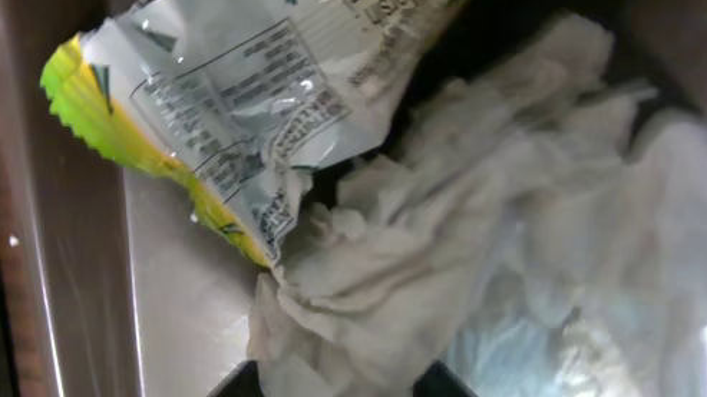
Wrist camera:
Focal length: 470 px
For this photo, is the surface at [79, 93] or the surface at [151, 192] closer to the camera?
(a) the surface at [151, 192]
(b) the surface at [79, 93]
-> b
How far away does the surface at [238, 215] sit from the point where this was shot?
(a) 6 inches
(b) 3 inches
-> b
Give the depth of the surface at [641, 197] relative to the camera.
(a) 37 inches
(b) 8 inches
(c) 17 inches
(d) 4 inches
-> d
